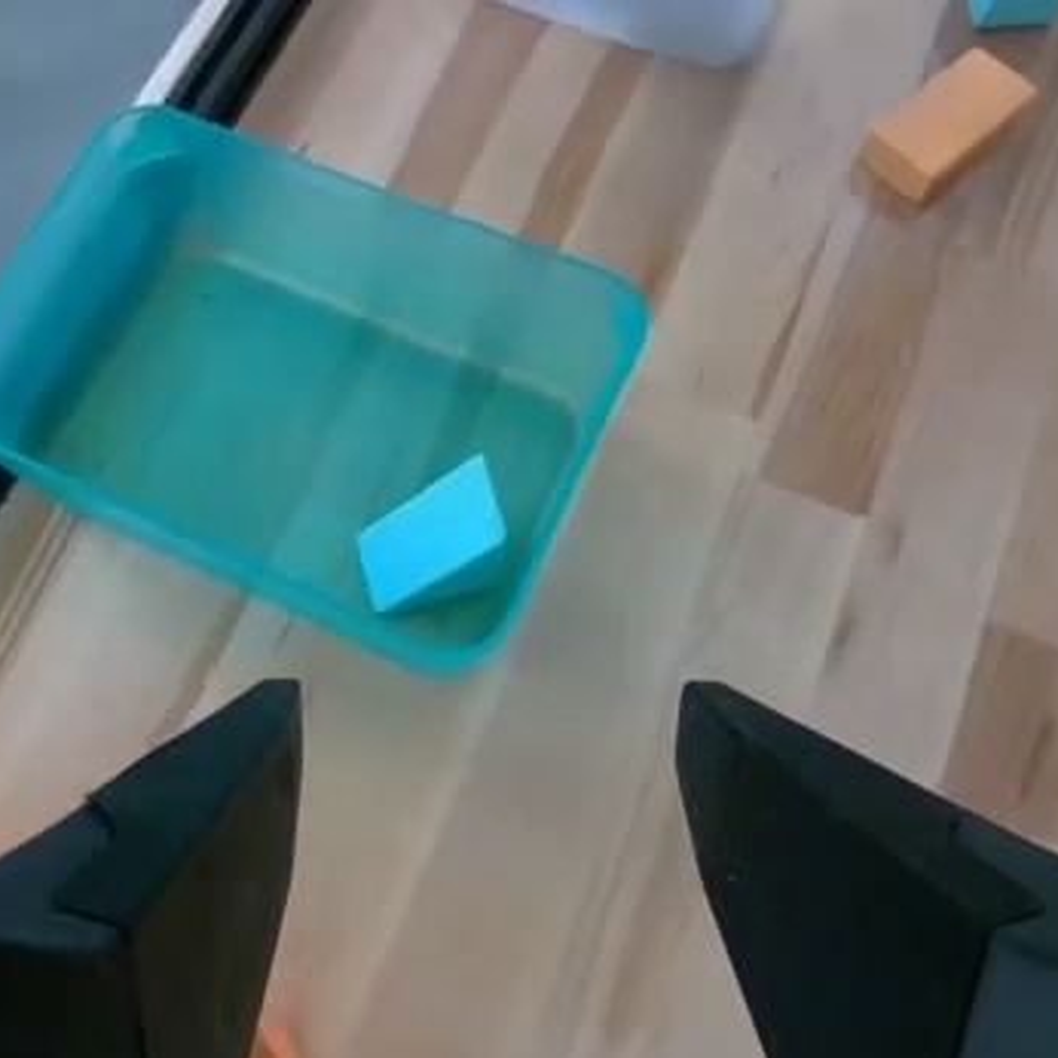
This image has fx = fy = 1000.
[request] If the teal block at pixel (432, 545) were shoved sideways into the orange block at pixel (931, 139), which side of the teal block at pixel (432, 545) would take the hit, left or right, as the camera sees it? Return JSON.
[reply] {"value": "right"}
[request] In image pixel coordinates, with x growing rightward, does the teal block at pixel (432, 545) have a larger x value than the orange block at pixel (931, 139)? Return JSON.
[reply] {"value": "no"}
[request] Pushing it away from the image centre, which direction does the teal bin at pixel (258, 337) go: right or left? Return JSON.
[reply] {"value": "left"}
